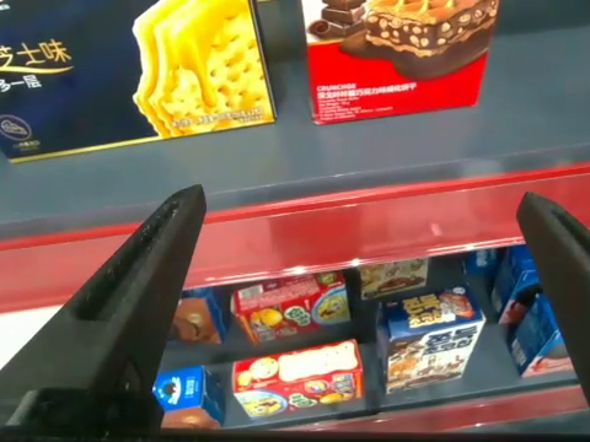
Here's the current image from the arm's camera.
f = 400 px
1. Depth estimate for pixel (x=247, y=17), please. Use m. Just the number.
0.199
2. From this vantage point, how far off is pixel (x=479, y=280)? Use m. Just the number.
0.550
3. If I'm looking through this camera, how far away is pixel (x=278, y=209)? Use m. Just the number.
0.203
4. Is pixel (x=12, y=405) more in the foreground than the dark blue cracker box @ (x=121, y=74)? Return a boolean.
true
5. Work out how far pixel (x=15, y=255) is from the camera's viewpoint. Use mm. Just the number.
213
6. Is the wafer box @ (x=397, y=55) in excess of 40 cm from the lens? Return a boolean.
false
